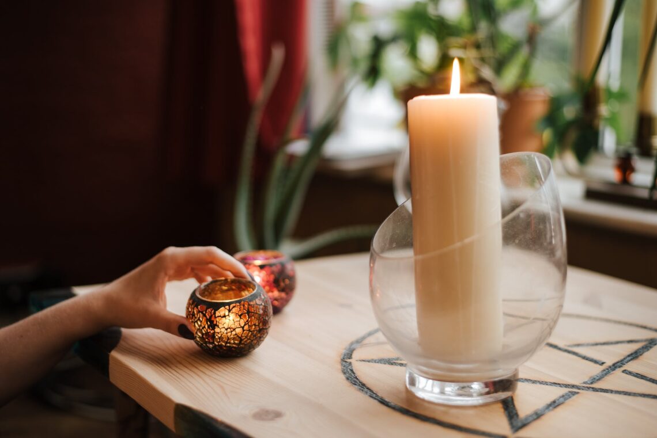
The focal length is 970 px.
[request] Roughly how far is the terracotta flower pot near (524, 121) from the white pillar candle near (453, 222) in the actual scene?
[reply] approx 893 millimeters
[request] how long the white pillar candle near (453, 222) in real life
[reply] Looks like 259 millimeters.
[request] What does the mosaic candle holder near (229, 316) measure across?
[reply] Around 81 millimeters, I'd say.
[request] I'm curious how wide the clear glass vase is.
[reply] 175 millimeters
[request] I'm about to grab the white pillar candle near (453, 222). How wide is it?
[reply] Just about 74 millimeters.
